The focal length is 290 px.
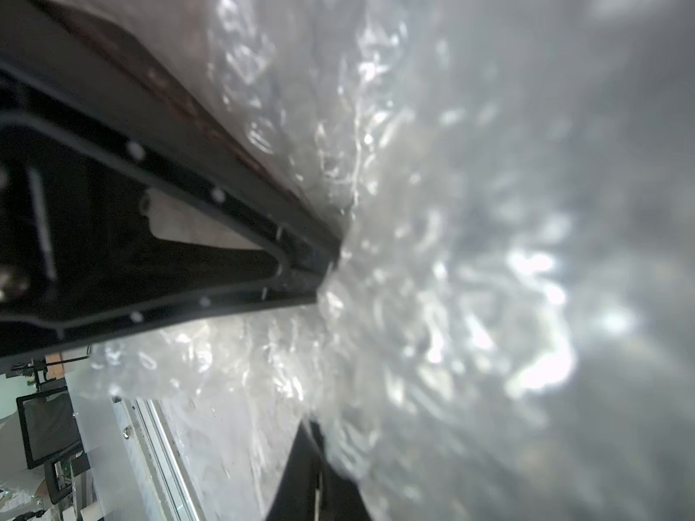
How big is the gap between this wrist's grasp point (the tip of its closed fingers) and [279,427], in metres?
0.03

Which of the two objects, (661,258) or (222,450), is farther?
(222,450)

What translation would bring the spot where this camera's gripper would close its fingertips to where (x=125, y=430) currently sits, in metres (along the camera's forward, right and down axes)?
(0.173, -0.211, 0.107)

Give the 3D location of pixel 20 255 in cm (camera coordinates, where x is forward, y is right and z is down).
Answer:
(5.0, -6.4, -0.1)

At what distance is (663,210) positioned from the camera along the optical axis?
0.05 meters

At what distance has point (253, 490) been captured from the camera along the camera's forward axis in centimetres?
13.7

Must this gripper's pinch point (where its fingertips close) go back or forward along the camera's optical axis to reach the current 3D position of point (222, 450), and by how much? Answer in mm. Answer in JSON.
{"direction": "forward", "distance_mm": 58}

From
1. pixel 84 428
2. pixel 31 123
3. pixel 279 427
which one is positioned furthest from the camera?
pixel 84 428

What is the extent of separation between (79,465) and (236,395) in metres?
0.69

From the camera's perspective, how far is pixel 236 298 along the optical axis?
0.07 m

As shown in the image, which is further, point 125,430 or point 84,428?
point 84,428

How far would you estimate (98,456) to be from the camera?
1.405 feet

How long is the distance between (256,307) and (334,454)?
1.57 inches

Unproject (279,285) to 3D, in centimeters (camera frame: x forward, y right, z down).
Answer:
(7.2, -1.7, 0.6)

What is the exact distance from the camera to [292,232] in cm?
6.3

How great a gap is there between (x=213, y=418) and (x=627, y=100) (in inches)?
7.39

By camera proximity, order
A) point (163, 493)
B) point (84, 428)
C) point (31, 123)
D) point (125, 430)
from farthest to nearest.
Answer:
point (84, 428) → point (125, 430) → point (163, 493) → point (31, 123)

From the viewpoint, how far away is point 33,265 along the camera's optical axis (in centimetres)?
5.2

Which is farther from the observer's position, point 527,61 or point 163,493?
point 163,493

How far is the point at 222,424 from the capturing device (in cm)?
14.7

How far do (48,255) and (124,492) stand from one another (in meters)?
0.44

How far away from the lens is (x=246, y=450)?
0.14 metres

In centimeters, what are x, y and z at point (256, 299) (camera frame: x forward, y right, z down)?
(7.2, -2.4, 0.9)

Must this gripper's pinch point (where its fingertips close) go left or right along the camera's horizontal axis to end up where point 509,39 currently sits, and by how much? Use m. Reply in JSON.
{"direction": "right", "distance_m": 0.037}

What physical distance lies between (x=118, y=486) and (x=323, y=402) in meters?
0.45

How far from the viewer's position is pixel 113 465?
35.1cm

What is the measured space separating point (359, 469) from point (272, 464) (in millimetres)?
58
